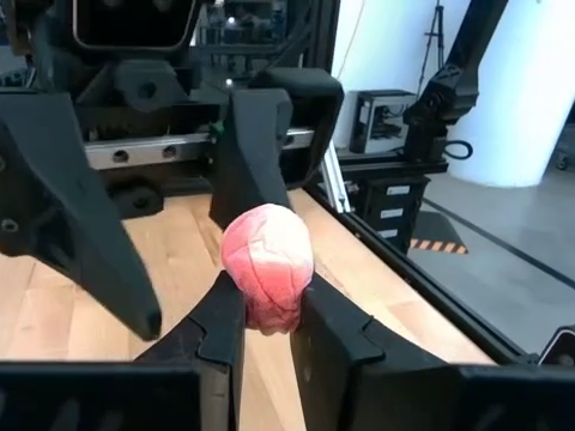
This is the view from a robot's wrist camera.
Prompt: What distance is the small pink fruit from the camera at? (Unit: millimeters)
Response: Roughly 91 millimetres

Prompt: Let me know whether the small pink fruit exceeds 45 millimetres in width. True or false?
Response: False

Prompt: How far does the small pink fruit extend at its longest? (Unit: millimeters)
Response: Roughly 33 millimetres

